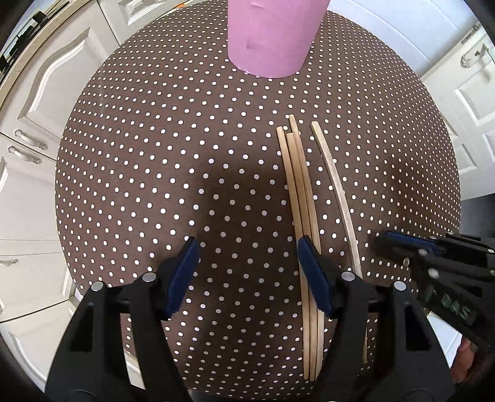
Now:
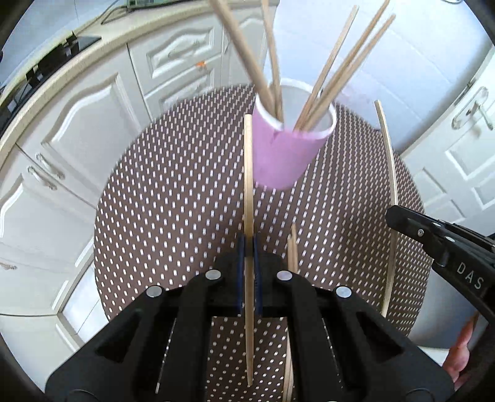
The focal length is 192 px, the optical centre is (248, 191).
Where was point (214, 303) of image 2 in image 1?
on the gripper
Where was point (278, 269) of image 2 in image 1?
on the gripper
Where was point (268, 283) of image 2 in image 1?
on the gripper
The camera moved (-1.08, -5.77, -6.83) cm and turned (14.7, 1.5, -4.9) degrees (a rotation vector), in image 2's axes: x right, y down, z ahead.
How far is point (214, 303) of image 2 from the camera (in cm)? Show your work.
In image 1: it moves with the camera, so can't triangulate
Depth by eye ≈ 6.5 cm
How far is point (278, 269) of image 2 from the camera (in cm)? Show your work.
In image 1: it moves with the camera, so can't triangulate
Depth by eye ≈ 8.3 cm
